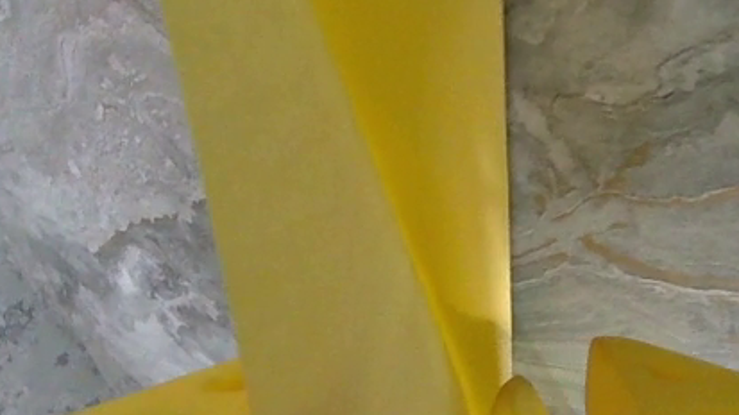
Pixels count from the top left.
Q1. How far would my fingertips travel in a straight line to get to the paper plane at (353, 40)?
[A] 2.6 centimeters
[B] 4.0 centimeters
[C] 1.7 centimeters
[D] 6.1 centimeters
A1. D

